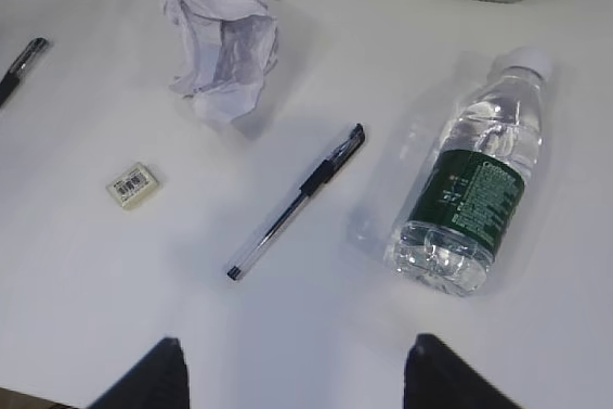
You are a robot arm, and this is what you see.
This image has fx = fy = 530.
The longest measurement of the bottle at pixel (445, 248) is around 177 mm.
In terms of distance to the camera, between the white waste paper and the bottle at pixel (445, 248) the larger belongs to the white waste paper.
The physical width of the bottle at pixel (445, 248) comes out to 58 mm.
